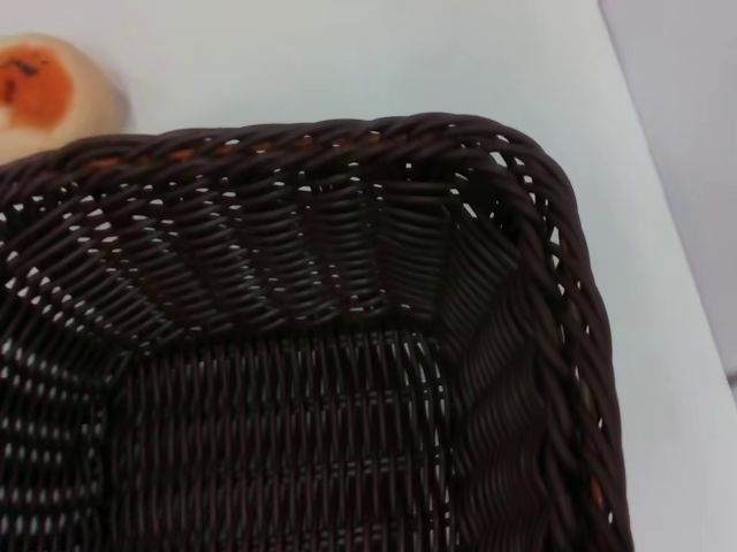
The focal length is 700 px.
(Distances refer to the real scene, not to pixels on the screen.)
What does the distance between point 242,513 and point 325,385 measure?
6.4 centimetres

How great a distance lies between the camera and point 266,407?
314mm

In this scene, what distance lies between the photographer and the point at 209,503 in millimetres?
300

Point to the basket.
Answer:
(346, 266)

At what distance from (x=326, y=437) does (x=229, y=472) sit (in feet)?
0.144

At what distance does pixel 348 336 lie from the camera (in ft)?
1.068

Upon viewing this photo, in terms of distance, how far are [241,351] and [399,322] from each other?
7.5cm

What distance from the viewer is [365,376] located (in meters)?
0.319

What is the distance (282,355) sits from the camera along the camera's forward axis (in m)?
0.323

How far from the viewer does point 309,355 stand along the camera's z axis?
0.323 meters

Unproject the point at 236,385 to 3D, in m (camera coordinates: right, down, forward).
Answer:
(-0.064, 0.049, 0.318)

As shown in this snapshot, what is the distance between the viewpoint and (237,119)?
0.355 meters

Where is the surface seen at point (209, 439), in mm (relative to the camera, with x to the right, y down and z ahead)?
(-74, 72, 310)

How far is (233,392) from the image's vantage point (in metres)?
0.317
